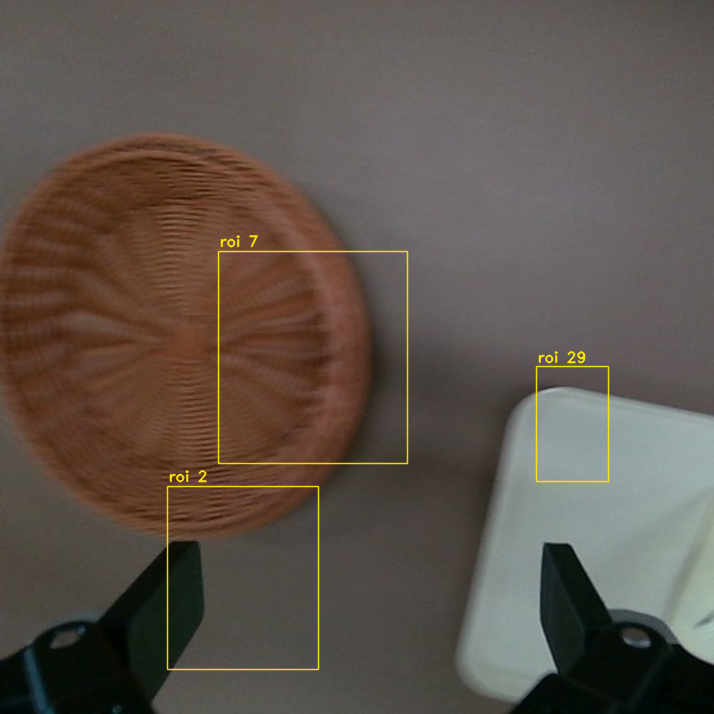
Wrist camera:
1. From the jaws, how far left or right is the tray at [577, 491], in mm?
right: 137 millimeters
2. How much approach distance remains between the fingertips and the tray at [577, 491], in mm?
271 millimeters
